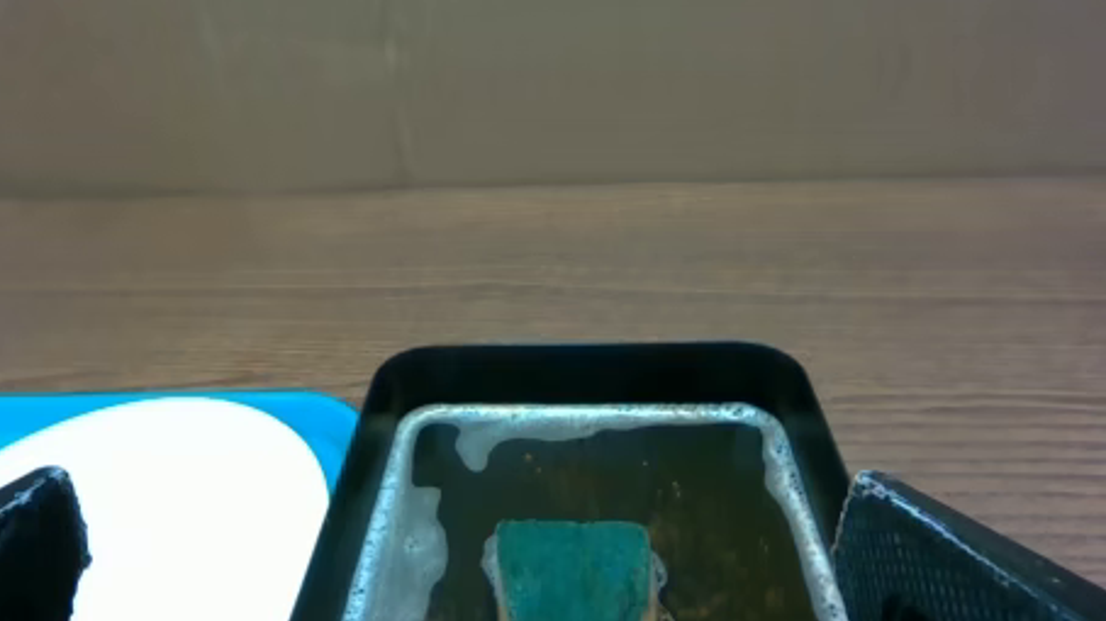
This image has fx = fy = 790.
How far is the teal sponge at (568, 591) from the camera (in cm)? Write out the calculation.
Actual size ~ 5.3 cm
Edge pixels: (495, 591), (654, 591)
Size in pixels = 654 - 495 = 159 px
Distance = focal length * actual size / size in pixels = 790 * 5.3 / 159 = 26.3 cm
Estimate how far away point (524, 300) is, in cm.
48.3
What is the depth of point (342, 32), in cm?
60.7
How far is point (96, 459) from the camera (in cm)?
37.0
